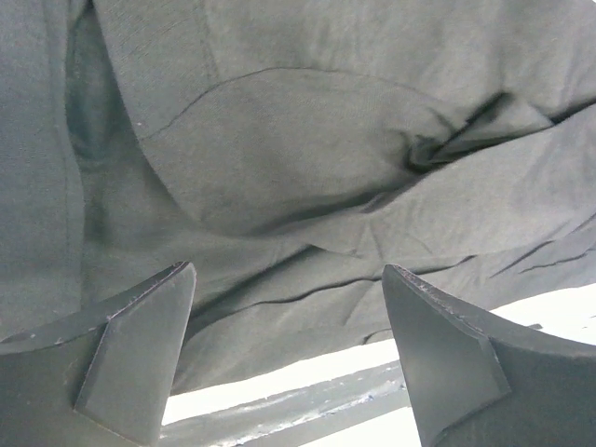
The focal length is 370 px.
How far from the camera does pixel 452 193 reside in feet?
0.81

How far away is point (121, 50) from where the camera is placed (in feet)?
0.40

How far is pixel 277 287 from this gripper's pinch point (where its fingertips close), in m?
0.07

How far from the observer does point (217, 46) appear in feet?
0.44

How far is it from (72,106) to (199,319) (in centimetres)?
13.5

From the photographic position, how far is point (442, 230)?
0.26 m

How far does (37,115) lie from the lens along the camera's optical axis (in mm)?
123

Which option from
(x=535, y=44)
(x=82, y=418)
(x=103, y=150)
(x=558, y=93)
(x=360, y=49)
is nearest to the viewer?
(x=82, y=418)

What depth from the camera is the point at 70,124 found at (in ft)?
0.42

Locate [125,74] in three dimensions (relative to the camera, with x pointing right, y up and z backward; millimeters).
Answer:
(-58, 53, -126)

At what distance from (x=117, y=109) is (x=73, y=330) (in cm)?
8.6

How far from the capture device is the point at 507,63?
20.1cm

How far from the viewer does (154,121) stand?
0.14 meters

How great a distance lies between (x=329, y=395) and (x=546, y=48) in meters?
0.33

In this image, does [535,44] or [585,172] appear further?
[585,172]

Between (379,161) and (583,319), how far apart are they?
2.083ft

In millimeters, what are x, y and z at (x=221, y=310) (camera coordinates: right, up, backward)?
(-41, -49, -215)

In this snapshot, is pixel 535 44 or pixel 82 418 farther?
pixel 535 44

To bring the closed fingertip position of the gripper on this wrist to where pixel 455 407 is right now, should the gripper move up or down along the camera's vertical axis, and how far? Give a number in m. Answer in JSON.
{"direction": "down", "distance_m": 0.024}

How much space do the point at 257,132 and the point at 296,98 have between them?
23mm

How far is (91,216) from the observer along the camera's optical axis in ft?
0.50

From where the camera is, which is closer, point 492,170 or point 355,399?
point 492,170

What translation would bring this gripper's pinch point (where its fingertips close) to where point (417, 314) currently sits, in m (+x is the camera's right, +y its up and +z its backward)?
(0.039, -0.008, 0.040)

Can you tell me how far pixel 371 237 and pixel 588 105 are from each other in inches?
7.27

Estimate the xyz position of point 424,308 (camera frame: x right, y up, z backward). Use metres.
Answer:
(0.038, -0.023, -0.103)

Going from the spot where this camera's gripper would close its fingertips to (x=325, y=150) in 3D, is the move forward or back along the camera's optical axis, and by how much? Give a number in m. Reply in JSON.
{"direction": "forward", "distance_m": 0.034}

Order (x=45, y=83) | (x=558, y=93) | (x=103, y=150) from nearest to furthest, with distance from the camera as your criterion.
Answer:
(x=45, y=83)
(x=103, y=150)
(x=558, y=93)
